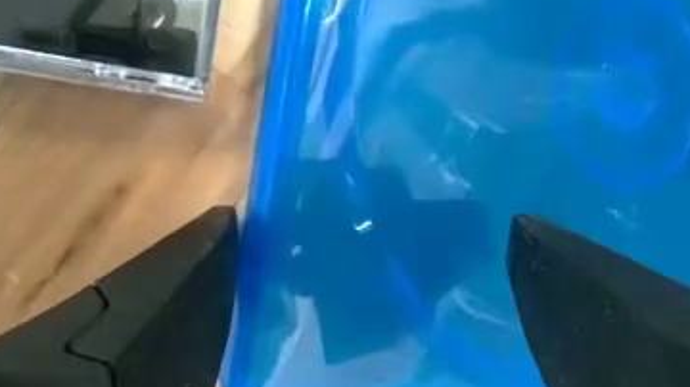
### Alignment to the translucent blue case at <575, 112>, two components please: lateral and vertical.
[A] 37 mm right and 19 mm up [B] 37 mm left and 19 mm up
A

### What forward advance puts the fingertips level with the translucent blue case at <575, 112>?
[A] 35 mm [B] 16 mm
B

